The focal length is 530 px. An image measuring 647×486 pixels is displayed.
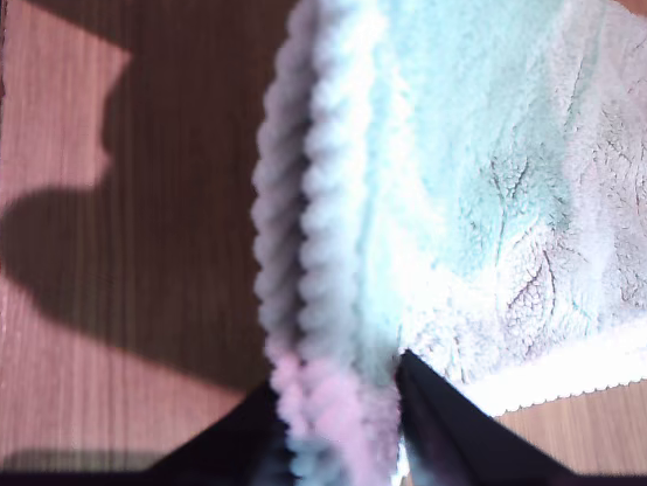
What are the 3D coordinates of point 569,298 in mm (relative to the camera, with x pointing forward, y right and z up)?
(168, 80, -18)

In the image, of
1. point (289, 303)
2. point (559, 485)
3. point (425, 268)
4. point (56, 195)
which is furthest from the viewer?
point (425, 268)

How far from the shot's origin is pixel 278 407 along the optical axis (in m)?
0.098

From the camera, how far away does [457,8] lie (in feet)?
0.553

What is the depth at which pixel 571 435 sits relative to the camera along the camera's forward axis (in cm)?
17.1

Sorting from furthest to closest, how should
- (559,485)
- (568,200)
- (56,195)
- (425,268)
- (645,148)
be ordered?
(645,148) > (568,200) > (425,268) > (56,195) > (559,485)

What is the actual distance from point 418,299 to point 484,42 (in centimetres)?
9.0

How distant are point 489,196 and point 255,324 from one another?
0.083 m

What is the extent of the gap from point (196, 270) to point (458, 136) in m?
0.090

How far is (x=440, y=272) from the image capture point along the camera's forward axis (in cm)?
15.2

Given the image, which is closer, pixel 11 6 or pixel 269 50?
pixel 11 6

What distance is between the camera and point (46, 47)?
136mm

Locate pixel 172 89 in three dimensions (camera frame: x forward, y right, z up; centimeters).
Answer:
(14.6, -4.1, 4.1)

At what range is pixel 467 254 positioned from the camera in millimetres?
157

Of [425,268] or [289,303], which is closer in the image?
[289,303]

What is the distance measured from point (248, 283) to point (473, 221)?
0.234 ft

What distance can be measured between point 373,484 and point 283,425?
0.075 ft

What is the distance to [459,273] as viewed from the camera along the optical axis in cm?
15.5

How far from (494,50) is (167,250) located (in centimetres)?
12.3

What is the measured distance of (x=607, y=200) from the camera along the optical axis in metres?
0.186

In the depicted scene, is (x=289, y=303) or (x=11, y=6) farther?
(x=11, y=6)

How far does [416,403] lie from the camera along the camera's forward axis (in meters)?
0.107

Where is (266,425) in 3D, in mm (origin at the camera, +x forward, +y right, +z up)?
(92, -10, -32)
